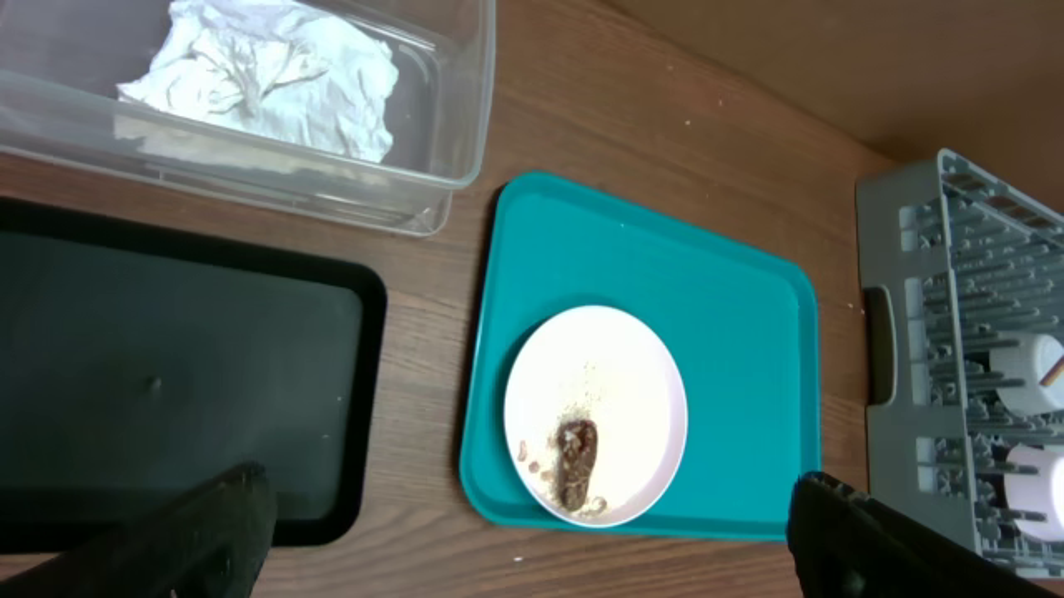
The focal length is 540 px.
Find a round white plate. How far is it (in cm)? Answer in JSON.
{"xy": [592, 362], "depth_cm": 48.2}
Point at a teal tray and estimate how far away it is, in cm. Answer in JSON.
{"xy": [586, 249], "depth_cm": 51.2}
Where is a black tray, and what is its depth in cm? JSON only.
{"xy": [190, 341], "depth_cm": 35.6}
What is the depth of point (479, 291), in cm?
45.7
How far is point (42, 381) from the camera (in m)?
0.318
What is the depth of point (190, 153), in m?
0.351
